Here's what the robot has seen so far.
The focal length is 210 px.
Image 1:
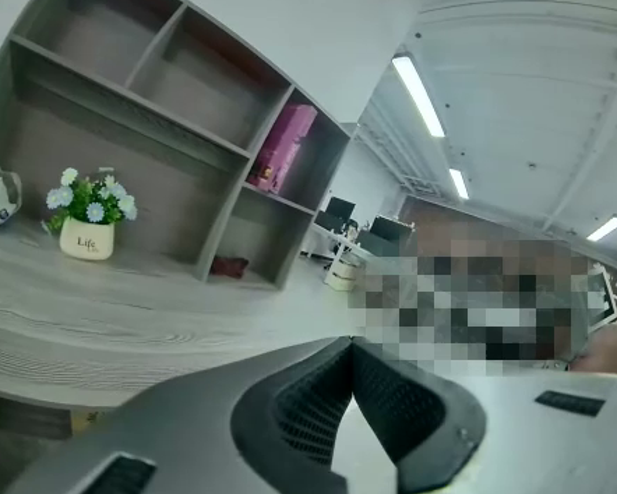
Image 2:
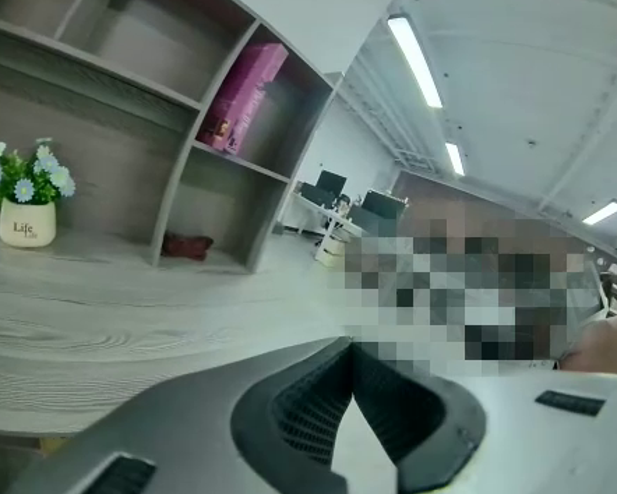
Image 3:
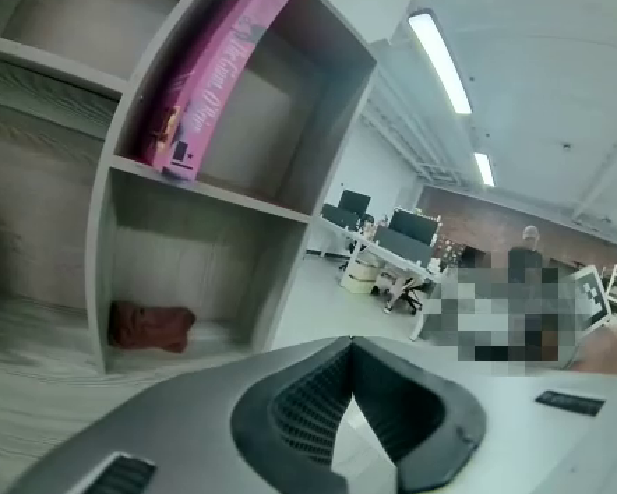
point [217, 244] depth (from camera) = 383 mm
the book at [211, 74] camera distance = 147 mm
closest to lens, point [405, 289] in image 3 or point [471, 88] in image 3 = point [471, 88] in image 3
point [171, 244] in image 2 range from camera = 490 mm
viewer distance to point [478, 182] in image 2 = 3503 mm
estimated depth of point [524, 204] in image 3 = 2836 mm
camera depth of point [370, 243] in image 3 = 2499 mm
